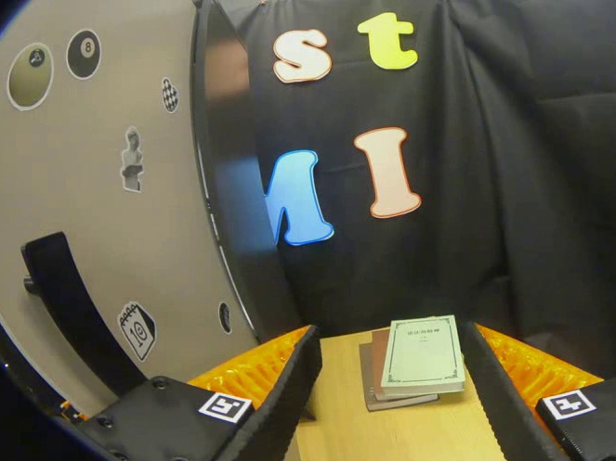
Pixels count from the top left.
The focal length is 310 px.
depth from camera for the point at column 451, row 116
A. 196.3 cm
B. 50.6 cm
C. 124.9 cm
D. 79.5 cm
D. 79.5 cm

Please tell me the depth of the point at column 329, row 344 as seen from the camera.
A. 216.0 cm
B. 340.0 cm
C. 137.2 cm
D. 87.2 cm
D. 87.2 cm

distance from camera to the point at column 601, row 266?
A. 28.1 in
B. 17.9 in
B. 17.9 in

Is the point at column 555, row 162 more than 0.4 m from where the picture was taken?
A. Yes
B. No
A. Yes

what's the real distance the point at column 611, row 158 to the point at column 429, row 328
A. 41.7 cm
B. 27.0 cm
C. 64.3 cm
C. 64.3 cm

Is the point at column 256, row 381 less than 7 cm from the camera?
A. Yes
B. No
B. No

